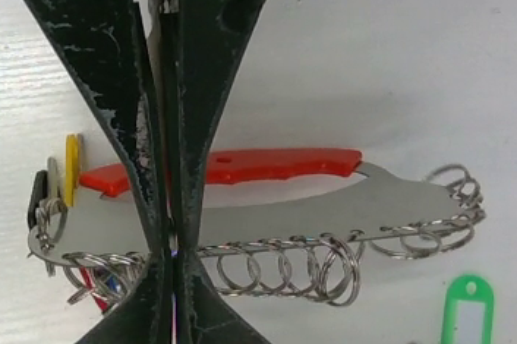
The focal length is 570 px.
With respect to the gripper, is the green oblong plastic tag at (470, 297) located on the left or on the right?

Right.

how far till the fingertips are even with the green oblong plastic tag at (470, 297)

4.3 cm.

